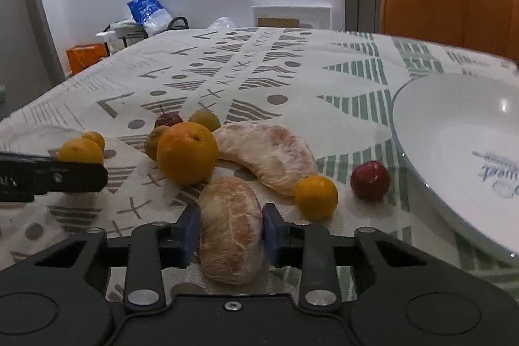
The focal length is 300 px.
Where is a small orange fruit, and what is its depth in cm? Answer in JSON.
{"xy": [187, 149], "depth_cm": 18.9}
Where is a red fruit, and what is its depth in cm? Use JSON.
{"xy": [371, 178], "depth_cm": 16.3}
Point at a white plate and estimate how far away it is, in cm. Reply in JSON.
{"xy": [472, 136], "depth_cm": 19.3}
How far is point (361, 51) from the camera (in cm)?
36.2
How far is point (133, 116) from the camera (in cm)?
29.5
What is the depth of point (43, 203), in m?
0.20
